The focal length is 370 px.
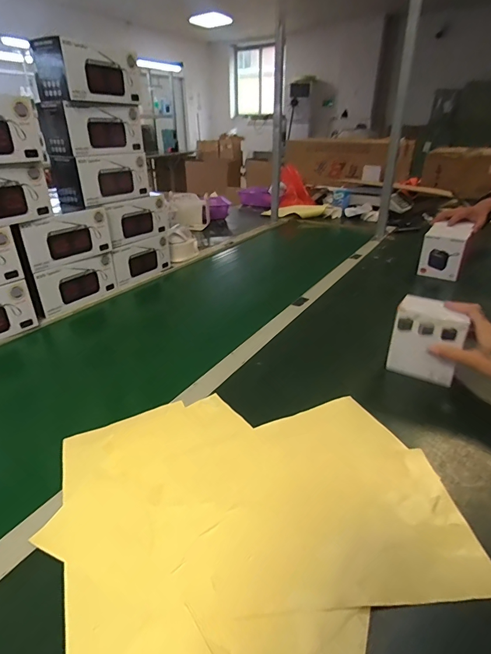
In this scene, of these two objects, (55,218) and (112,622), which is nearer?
(112,622)

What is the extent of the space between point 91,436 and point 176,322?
776mm

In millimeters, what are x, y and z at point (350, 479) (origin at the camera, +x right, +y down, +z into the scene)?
(125, 181, 437)

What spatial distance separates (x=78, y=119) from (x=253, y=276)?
1108mm

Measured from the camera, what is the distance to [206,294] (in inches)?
55.24

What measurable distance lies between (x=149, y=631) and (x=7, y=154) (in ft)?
2.41

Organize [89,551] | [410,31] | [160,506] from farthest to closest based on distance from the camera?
[410,31] → [160,506] → [89,551]

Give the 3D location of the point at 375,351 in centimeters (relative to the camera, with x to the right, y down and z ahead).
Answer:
(23.5, 4.4, 66.3)

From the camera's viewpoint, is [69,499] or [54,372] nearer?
[69,499]

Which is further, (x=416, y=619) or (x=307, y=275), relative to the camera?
(x=307, y=275)

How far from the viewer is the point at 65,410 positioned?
2.910ft

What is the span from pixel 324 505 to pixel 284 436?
109 mm

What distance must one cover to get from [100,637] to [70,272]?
70.3cm

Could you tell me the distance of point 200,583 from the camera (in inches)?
12.82

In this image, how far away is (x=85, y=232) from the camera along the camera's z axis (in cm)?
82.8

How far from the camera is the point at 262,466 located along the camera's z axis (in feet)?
1.47

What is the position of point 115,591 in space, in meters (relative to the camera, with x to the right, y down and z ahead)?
(-0.115, 0.233, 0.323)

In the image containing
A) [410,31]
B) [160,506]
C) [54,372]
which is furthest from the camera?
[410,31]

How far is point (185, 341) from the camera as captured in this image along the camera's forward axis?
1303mm

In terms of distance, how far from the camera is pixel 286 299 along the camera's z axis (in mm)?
1906

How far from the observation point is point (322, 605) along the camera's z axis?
1.032 ft

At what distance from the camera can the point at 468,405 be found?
1.898 feet

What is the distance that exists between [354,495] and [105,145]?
87.3cm
